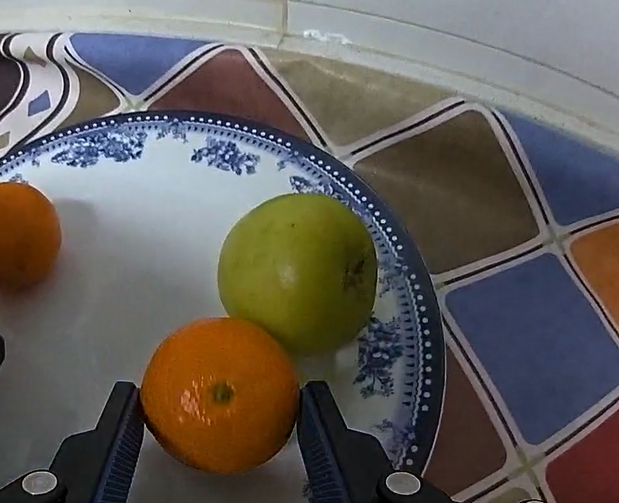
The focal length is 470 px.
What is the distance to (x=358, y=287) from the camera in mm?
133

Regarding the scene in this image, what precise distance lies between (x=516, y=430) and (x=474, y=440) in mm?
18

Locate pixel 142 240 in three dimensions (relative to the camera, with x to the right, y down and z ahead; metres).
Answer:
(-0.065, -0.005, 0.177)

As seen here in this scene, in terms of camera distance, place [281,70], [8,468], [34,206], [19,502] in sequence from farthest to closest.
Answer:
[281,70], [34,206], [8,468], [19,502]

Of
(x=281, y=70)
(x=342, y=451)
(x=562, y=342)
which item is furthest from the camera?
(x=281, y=70)

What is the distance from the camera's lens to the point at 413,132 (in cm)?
19.5

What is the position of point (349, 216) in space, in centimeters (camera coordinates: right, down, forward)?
(1.2, -1.0, 13.6)

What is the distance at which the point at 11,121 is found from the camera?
22.6cm

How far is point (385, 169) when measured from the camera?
205 mm

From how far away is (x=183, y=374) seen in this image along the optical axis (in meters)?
0.105

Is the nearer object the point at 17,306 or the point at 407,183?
the point at 17,306

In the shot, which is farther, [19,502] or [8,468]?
[8,468]

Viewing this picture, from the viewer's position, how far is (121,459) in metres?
0.086

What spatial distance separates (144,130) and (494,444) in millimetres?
196

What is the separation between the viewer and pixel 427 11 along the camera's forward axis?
186 millimetres

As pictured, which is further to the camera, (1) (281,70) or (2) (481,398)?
(1) (281,70)

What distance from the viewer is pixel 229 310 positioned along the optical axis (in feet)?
0.448

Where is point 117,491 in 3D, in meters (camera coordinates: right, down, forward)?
(-0.037, 0.049, 0.080)

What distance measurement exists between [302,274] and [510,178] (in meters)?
0.120

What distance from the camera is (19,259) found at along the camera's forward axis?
0.462ft

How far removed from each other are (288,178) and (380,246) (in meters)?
0.049

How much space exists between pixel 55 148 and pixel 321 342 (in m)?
0.157

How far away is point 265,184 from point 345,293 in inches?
3.13
